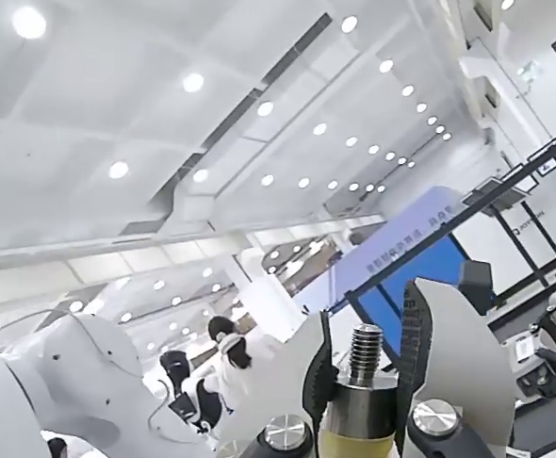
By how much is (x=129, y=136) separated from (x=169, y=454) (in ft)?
16.036

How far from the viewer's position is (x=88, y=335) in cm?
52.8

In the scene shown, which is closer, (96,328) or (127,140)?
(96,328)

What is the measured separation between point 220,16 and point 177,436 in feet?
14.682

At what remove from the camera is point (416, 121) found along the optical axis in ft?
19.343

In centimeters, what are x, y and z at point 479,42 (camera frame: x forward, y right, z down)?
(561.7, 243.9, -230.6)

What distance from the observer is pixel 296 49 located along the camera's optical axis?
5.388m

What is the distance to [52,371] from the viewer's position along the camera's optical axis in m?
0.497

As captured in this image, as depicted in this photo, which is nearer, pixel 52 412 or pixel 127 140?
pixel 52 412

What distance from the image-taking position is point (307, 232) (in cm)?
590.5

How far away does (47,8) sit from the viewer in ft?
11.997

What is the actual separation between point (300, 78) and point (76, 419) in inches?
213.39

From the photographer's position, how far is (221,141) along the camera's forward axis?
5899 millimetres

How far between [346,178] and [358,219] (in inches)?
21.40

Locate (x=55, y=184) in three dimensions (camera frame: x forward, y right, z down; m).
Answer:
(4.982, -2.075, -0.366)

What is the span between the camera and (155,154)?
5.495m

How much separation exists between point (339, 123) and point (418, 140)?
1.031 meters

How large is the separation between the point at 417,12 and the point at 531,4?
1358mm

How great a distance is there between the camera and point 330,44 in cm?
538.2

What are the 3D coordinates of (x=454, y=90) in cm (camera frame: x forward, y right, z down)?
(590.3, 225.0, -178.3)

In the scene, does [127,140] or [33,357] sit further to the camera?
[127,140]
